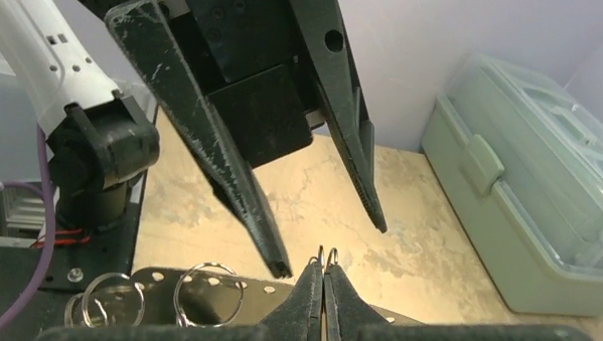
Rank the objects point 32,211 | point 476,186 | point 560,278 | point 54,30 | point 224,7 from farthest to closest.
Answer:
point 476,186 → point 560,278 → point 32,211 → point 54,30 → point 224,7

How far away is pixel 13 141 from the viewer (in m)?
0.548

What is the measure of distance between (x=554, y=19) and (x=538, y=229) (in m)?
0.422

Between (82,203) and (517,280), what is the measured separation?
53.6 centimetres

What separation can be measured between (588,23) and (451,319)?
60.4 cm

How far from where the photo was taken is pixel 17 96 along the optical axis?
24.09 inches

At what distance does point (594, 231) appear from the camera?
0.490 m

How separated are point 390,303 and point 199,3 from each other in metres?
0.455

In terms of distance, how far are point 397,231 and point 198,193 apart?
0.292m

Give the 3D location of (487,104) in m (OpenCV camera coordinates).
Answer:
(0.305, -0.109, 0.699)

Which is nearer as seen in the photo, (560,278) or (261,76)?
(261,76)

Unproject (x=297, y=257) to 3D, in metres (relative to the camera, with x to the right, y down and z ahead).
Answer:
(-0.004, 0.109, 0.551)

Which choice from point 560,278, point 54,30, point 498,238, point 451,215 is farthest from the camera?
point 451,215

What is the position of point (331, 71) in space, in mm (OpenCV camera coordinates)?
(13, -40, 180)

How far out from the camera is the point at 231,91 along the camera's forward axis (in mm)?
189

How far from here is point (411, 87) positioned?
0.799 metres

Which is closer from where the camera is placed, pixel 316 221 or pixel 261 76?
pixel 261 76

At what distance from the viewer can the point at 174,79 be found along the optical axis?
0.594 feet

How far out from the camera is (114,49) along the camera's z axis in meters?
0.695

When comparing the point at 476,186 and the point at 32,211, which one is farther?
the point at 476,186

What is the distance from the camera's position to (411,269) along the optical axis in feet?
1.949

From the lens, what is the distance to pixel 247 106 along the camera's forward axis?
194 mm

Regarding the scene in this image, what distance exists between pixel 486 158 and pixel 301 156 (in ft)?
0.950
